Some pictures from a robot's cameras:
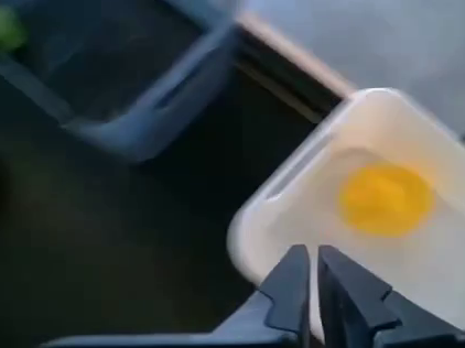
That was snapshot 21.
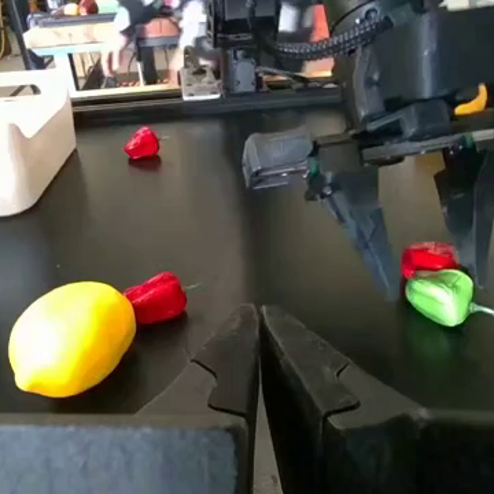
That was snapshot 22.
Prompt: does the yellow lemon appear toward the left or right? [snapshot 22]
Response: Left

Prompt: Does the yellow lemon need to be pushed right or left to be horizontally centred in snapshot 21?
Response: Left

